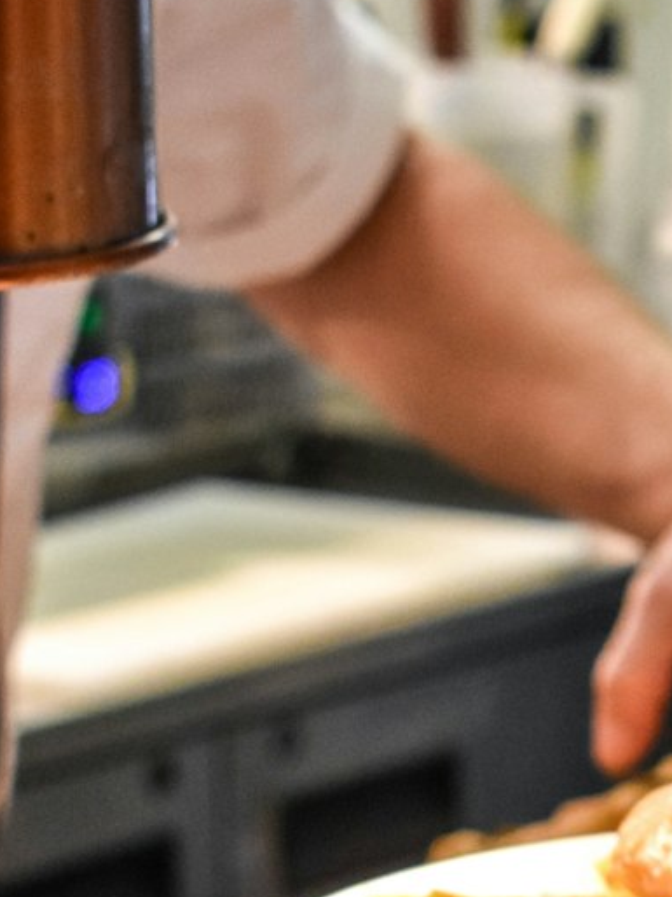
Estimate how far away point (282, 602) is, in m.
3.412
